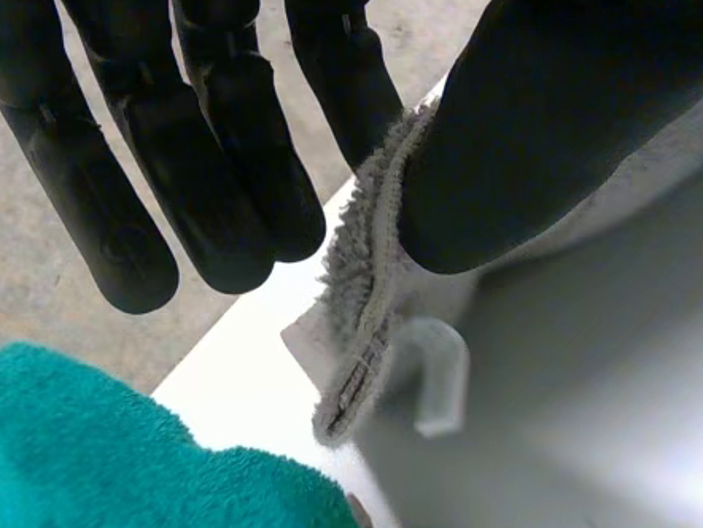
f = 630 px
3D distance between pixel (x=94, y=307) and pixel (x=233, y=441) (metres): 0.283
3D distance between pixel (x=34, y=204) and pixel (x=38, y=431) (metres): 0.430
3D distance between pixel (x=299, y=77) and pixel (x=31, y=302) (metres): 0.369
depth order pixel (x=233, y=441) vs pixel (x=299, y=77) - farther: pixel (x=299, y=77)
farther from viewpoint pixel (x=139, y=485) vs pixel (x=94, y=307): pixel (x=94, y=307)
